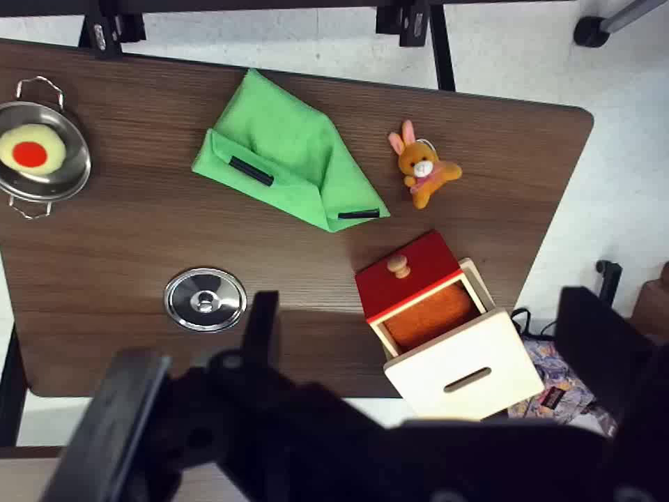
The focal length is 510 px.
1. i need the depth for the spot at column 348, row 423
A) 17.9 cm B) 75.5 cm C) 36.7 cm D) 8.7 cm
D) 8.7 cm
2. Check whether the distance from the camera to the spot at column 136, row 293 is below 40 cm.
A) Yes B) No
B) No
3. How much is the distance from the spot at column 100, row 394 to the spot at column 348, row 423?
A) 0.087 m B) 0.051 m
B) 0.051 m
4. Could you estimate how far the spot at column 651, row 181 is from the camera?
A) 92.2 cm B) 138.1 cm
B) 138.1 cm
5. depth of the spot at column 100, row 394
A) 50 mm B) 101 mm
B) 101 mm
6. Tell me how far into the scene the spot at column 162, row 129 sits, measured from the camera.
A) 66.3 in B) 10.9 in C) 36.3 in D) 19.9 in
D) 19.9 in
